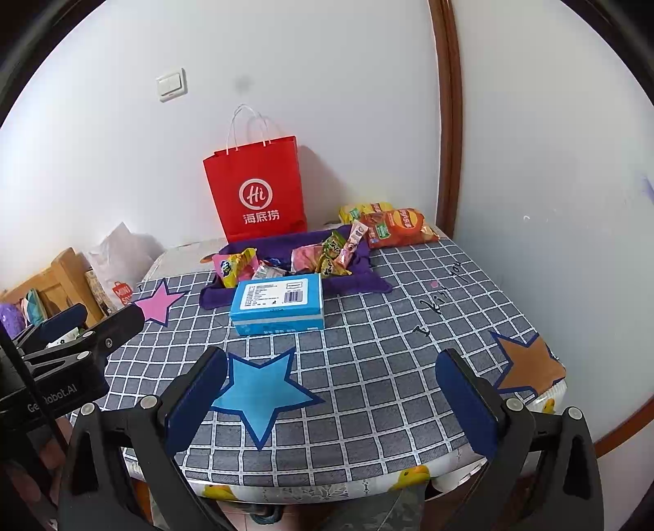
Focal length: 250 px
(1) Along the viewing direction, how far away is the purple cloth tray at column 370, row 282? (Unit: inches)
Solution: Approximately 18.7 in.
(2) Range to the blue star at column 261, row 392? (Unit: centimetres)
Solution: 32.4 cm from the camera.
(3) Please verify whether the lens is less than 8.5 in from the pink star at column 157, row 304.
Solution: No.
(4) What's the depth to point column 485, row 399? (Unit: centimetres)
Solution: Point column 485, row 399 sits about 6.9 cm away.
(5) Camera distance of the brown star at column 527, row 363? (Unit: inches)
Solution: 11.7 in or so.
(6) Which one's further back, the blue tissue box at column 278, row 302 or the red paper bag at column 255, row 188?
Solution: The red paper bag is more distant.
